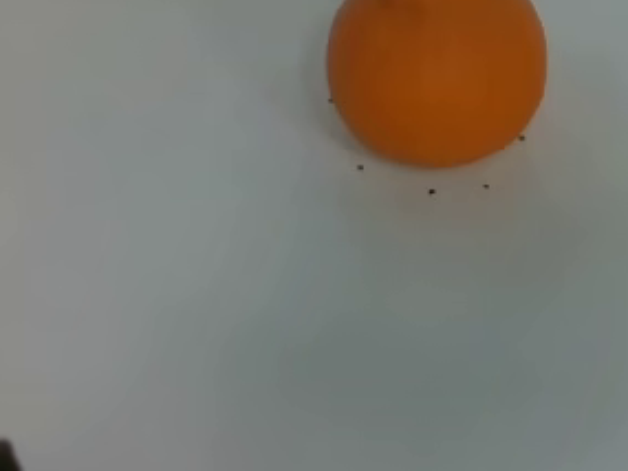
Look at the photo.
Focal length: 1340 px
In this picture, how far from the camera is the spot at x=362, y=300, in cm?
46.0
Judge whether the spot at x=155, y=412 lies more than 90cm away from the camera.
No.
What's the straight distance from the spot at x=34, y=366 over to the spot at x=461, y=234, in cm?
15.0
Camera distance of the spot at x=344, y=126, in cm?
51.2
How far from the spot at x=421, y=293 is the spot at x=261, y=135, in cm?
9.4
